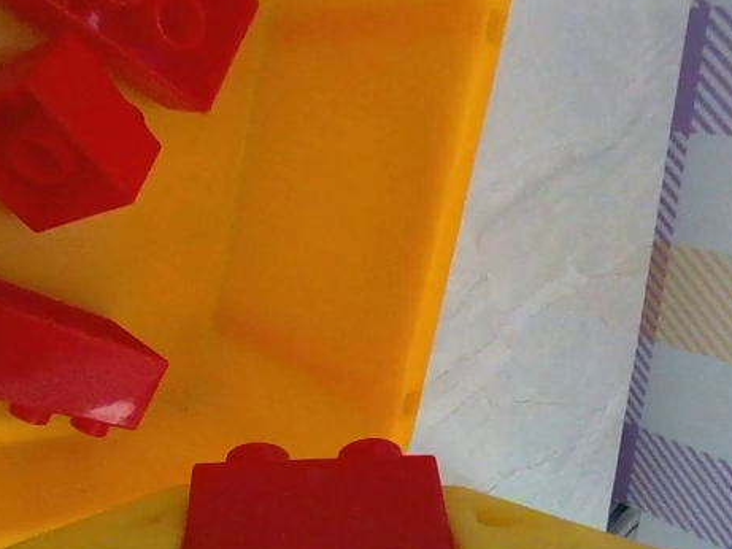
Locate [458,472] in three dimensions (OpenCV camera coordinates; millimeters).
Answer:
(49, 106, 339)

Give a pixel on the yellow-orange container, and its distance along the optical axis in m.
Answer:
[354, 216], 0.158 m

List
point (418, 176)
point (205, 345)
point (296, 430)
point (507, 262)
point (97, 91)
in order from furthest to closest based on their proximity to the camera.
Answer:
point (507, 262) → point (205, 345) → point (296, 430) → point (418, 176) → point (97, 91)

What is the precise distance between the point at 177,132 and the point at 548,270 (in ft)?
0.79

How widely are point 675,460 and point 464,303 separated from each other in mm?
380

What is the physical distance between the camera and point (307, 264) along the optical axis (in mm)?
169

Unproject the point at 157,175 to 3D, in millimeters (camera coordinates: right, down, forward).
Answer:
(-58, -28, 170)

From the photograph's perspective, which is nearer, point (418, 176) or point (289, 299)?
point (418, 176)

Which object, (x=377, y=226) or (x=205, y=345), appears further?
(x=205, y=345)

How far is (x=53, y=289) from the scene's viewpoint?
0.15 metres

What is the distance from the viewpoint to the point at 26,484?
0.445 ft

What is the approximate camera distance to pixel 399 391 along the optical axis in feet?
0.49

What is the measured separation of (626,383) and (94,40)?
18.01 inches

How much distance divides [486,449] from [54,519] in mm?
269

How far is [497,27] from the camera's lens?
141mm

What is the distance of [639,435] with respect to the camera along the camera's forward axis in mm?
587

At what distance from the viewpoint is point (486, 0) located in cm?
13.7

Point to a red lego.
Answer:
[319,535]

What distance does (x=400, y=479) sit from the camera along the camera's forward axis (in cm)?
7.8
